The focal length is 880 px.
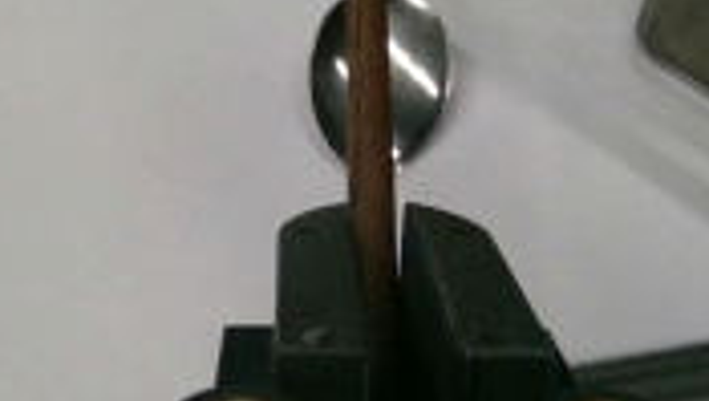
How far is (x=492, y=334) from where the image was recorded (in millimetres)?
75

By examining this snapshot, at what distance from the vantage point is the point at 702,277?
198mm

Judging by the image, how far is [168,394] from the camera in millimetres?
188

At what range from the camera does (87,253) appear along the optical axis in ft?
0.697

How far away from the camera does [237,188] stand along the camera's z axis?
0.221 metres

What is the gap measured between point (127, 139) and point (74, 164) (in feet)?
0.050

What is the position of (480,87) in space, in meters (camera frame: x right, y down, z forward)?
(0.032, -0.030, 0.235)

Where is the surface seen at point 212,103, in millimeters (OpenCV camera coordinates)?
(-39, -26, 238)

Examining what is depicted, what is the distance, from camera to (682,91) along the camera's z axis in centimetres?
23.0

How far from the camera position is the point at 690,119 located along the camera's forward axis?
22.4 cm

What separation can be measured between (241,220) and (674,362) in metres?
0.101

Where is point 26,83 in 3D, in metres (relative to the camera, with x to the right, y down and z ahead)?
(-0.096, -0.034, 0.250)

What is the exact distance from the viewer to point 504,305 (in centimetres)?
8.0

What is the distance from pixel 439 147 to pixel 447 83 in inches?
0.86

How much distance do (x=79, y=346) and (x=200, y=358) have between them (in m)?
0.029

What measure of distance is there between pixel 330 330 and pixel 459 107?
16.2 cm

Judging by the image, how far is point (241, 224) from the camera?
214mm
